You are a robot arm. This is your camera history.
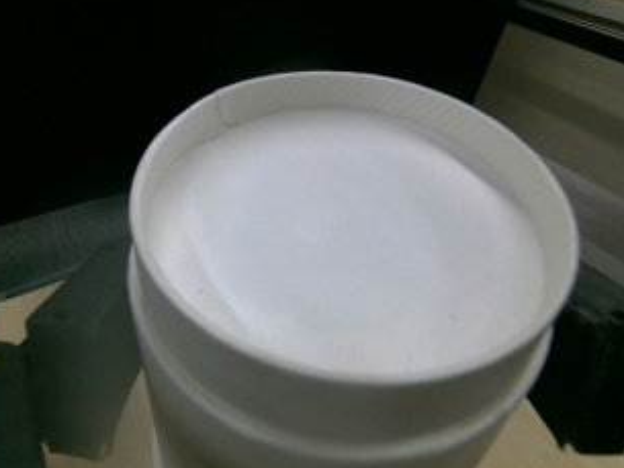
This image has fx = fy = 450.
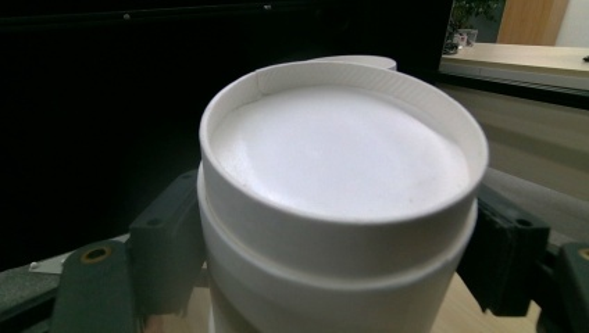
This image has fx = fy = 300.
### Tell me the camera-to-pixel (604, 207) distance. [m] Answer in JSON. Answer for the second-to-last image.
{"estimate_m": 1.44}

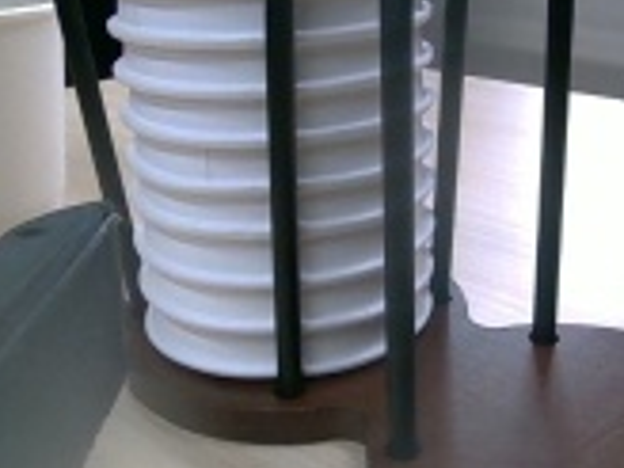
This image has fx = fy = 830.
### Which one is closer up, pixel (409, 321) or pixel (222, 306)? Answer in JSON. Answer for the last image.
{"estimate": "pixel (409, 321)"}

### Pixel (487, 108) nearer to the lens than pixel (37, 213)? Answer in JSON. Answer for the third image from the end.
{"estimate": false}

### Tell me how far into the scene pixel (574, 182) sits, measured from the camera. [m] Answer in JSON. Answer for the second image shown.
{"estimate_m": 1.20}

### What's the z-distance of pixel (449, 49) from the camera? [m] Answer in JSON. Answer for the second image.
{"estimate_m": 1.61}

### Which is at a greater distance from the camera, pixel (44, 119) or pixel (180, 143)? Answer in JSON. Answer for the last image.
{"estimate": "pixel (44, 119)"}

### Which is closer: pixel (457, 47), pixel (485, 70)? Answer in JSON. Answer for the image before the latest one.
{"estimate": "pixel (485, 70)"}

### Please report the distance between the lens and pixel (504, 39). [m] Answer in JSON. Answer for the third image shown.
{"estimate_m": 1.64}

